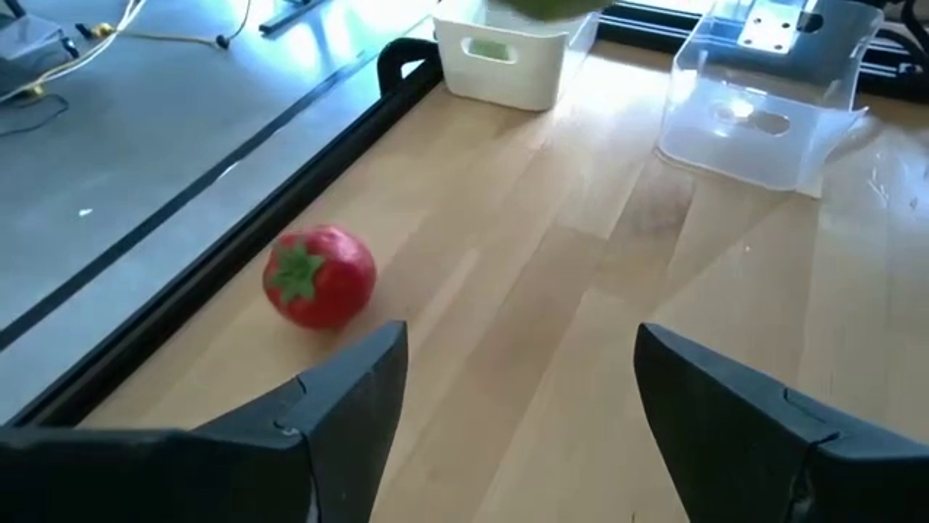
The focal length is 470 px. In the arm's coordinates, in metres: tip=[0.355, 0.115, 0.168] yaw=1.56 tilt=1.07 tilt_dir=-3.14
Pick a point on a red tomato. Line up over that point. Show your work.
Red tomato: pixel (321, 276)
Going straight down, the gripper lands: below the picture
Error right in the picture ~ -0.105 m
Error up in the picture ~ 0.131 m
Picture right, in the arm's axes = (cos(yaw), sin(yaw)) = (cos(1.56), sin(1.56)) = (0.011, 1.000)
Picture up, in the arm's axes = (-sin(yaw), cos(yaw)) = (-1.000, 0.011)
Move = error right * picture right + error up * picture up = -0.105 * (0.011, 1.000) + 0.131 * (-1.000, 0.011) = (-0.132, -0.104) m
Target = tip + move = (0.355, 0.115) + (-0.132, -0.104) = (0.223, 0.011) m
Distance to move = sqrt((-0.132)**2 + (-0.104)**2) = 0.168 m
Lined up already (within 0.02 m)? 0.168 >= 0.02, so no
